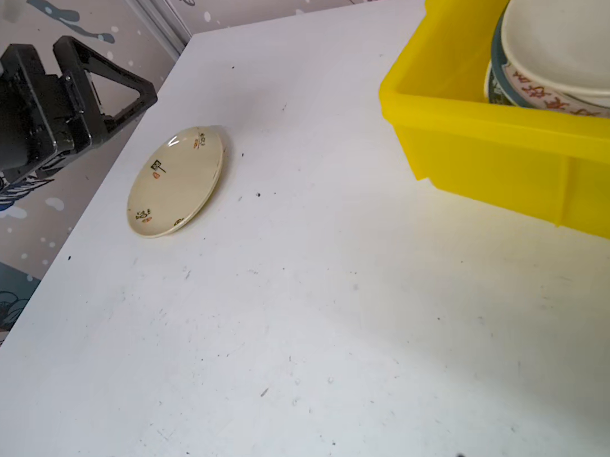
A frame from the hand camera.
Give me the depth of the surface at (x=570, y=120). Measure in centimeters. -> approx. 18.3 centimetres
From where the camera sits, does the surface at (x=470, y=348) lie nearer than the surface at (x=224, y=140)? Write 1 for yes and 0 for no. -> 1
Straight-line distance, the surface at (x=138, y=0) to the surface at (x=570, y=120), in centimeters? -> approx. 67.8 centimetres
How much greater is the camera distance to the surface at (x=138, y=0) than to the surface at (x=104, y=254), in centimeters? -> approx. 16.1 centimetres
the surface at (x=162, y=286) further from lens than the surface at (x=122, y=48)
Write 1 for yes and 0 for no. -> 0
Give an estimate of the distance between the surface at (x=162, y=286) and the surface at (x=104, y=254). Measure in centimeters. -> approx. 13.8 centimetres
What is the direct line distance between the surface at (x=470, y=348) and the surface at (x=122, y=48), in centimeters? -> approx. 67.5 centimetres
